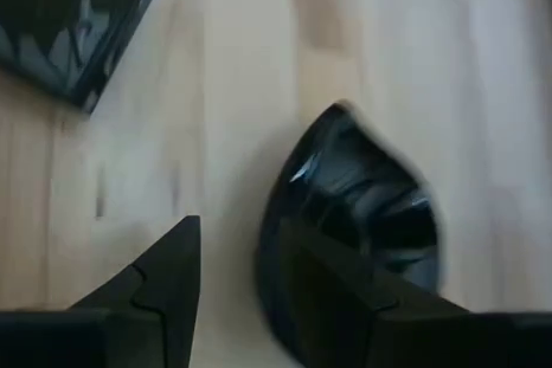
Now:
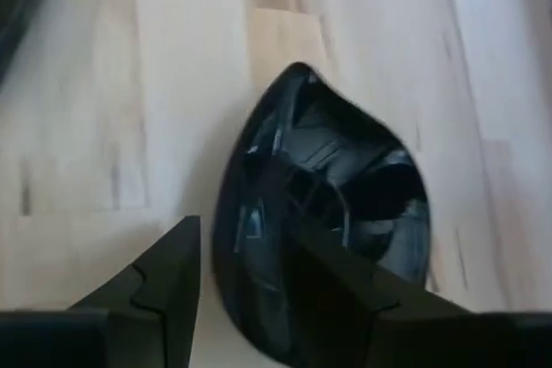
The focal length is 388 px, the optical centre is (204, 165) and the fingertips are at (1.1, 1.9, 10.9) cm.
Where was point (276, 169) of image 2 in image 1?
[318, 196]
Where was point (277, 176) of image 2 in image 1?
[319, 203]
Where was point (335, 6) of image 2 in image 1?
[371, 51]
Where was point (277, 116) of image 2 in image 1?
[317, 149]
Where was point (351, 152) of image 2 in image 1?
[377, 189]
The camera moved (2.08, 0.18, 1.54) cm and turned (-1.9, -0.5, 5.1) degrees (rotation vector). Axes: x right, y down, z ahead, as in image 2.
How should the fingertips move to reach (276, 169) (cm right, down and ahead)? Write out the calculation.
In image 1: (318, 196)
Lens distortion: small
With the camera's turn undone = (318, 196) rotated by (1.9, 0.5, -5.1) degrees = (323, 173)
Disparity in x = 323 − 276 = 47 px
Pixels from centre = 323 − 204 = 119 px
Depth = (focal length × move right − pixels from centre × move ahead) / disparity = (388 × 2.08 − 119 × 1.54) / 47 = (807.04 − 183.26) / 47 = 623.78 / 47 = 13.3 cm
Right of the camera = (x − centre x) × depth / focal length = (276 − 204) × 13.3 / 388 = 2.5 cm
Down from the camera = (y − centre y) × depth / focal length = (169 − 165) × 13.3 / 388 = 0.1 cm
From the fingertips = (right, down, depth) − fingertips = (2.5, 0.1, 13.3) − (1.1, 1.9, 10.9) = (1.4, -1.8, 2.4) cm
Between the fingers? no
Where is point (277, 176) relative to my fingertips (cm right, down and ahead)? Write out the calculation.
In image 1: (319, 203)
Lens distortion: small
With the camera's turn undone = (319, 203) rotated by (1.9, 0.5, -5.1) degrees = (325, 180)
Disparity in x = 325 − 277 = 48 px
Pixels from centre = 325 − 204 = 121 px
Depth = (focal length × move right − pixels from centre × move ahead) / disparity = (388 × 2.08 − 121 × 1.54) / 48 = (807.04 − 186.34) / 48 = 620.7 / 48 = 12.9 cm
Right of the camera = (x − centre x) × depth / focal length = (277 − 204) × 12.9 / 388 = 2.4 cm
Down from the camera = (y − centre y) × depth / focal length = (176 − 165) × 12.9 / 388 = 0.4 cm
From the fingertips = (right, down, depth) − fingertips = (2.4, 0.4, 12.9) − (1.1, 1.9, 10.9) = (1.3, -1.5, 2.0) cm
Between the fingers? no
